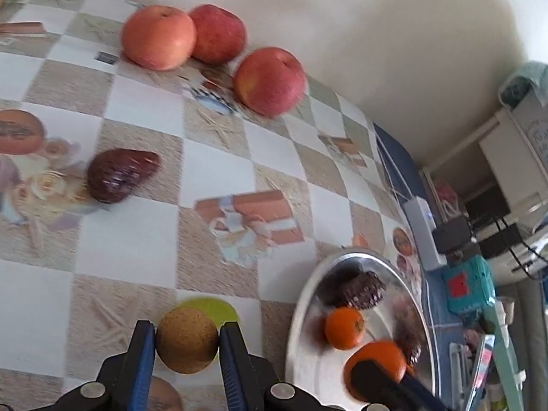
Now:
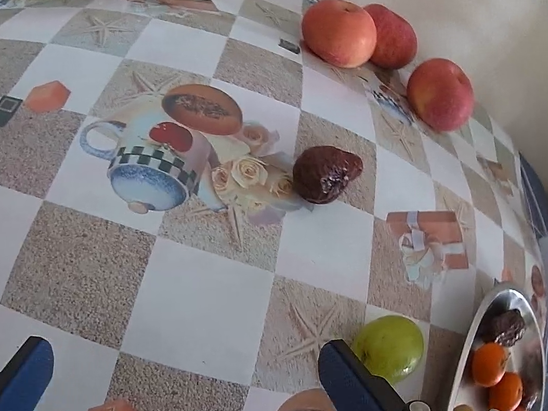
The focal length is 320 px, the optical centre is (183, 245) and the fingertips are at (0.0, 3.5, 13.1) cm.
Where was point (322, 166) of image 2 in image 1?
[106, 169]
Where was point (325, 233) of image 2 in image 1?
[125, 229]
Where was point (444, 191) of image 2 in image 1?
[268, 172]
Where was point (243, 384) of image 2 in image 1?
[57, 376]
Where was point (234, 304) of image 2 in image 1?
[38, 305]
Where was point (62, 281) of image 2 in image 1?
out of view
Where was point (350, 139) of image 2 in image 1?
[154, 138]
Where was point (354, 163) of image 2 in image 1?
[146, 160]
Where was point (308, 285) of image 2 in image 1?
[108, 279]
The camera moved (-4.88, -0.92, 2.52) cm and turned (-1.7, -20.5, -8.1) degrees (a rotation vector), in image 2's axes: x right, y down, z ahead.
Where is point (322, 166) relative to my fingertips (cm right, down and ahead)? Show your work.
Match in image 1: (106, 169)
Lens distortion: too large to triangulate
Depth by eye ≈ 16.2 cm
Right of the camera ≈ 7.7 cm
Down from the camera ≈ -4.4 cm
Offset = (right, down, depth) - fingertips = (7.7, -4.4, 16.2) - (0.0, 3.5, 13.1) = (7.7, -7.9, 3.1) cm
Is that point where the fingertips would close? no
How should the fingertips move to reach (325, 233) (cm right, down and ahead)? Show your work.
Match in image 1: (125, 229)
Lens distortion: too large to triangulate
Depth by eye ≈ 18.3 cm
Right of the camera ≈ 8.8 cm
Down from the camera ≈ -0.7 cm
Offset = (right, down, depth) - fingertips = (8.8, -0.7, 18.3) - (0.0, 3.5, 13.1) = (8.8, -4.2, 5.2) cm
Is that point where the fingertips would close? no
